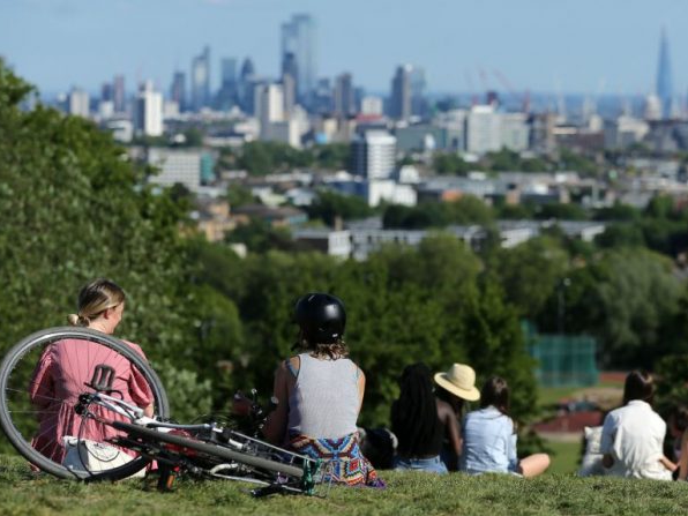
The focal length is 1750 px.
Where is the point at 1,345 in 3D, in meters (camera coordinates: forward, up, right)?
(18.81, -0.94, -3.66)

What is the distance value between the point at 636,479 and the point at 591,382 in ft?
191

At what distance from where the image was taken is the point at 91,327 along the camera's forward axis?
720 cm

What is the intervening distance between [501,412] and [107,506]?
181 inches

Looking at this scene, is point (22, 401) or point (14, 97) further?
point (14, 97)

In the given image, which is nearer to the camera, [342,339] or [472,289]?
[342,339]

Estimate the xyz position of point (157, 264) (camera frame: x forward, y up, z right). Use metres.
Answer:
(23.88, -0.09, -2.54)

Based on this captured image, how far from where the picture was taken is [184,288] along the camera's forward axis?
28.1m

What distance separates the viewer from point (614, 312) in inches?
3079

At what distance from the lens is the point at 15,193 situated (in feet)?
68.5

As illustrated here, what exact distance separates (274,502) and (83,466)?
0.81m

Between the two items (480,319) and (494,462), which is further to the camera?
(480,319)

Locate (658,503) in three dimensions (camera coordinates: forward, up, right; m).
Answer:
(7.24, -1.02, 1.31)

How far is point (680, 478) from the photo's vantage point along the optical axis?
1036 cm

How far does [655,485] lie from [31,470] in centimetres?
280

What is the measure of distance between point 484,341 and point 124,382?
1218 inches

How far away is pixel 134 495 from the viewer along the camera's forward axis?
6631 mm

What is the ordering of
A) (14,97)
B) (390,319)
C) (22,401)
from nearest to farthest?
1. (22,401)
2. (14,97)
3. (390,319)

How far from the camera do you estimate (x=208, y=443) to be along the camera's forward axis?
21.8ft

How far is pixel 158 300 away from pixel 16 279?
113 inches

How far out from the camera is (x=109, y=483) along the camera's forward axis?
6.86m

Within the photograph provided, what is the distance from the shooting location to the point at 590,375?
66.0 meters

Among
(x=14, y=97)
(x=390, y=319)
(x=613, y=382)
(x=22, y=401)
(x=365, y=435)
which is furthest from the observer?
(x=613, y=382)
